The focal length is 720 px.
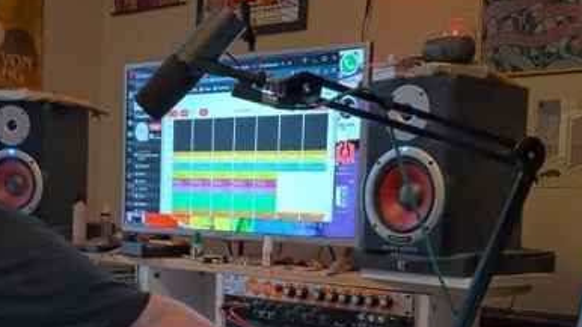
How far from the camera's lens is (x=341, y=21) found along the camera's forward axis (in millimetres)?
2017

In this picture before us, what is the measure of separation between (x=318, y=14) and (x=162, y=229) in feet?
2.47

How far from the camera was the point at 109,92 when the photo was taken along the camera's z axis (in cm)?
259

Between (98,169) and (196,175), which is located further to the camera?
(98,169)

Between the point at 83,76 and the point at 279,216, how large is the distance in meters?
1.21

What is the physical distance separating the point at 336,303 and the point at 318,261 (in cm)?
37

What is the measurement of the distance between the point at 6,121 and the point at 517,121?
4.10 ft

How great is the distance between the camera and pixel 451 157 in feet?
4.28

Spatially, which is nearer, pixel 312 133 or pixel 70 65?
pixel 312 133

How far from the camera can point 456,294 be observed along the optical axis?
136cm

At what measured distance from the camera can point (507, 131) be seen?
1423 millimetres

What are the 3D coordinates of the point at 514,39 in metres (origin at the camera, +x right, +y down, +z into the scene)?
(0.52, -0.29, 1.72)

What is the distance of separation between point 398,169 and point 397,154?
0.04m

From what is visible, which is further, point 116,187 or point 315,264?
point 116,187

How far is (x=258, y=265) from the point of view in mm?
1630

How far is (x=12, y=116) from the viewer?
1848 mm

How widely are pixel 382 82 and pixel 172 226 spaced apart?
2.30ft

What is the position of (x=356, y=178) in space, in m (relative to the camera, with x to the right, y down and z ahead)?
(0.14, 0.03, 1.54)

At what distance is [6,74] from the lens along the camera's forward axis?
2.28 metres

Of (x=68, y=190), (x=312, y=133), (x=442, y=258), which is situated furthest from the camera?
(x=68, y=190)

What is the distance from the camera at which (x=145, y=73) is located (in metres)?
1.89

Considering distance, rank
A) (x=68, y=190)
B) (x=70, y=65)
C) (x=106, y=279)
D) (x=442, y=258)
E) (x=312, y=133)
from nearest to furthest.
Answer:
(x=106, y=279) < (x=442, y=258) < (x=312, y=133) < (x=68, y=190) < (x=70, y=65)

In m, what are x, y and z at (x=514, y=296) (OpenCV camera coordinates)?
(0.50, 0.30, 1.64)
